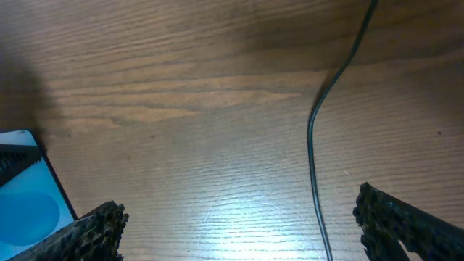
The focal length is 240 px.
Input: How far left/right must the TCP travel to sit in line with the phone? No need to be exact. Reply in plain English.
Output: The off-center distance of the phone from the gripper centerline is 8 inches to the left.
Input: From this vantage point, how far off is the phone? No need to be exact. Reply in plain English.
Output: Along the camera's viewing axis, the phone is 10 inches out.
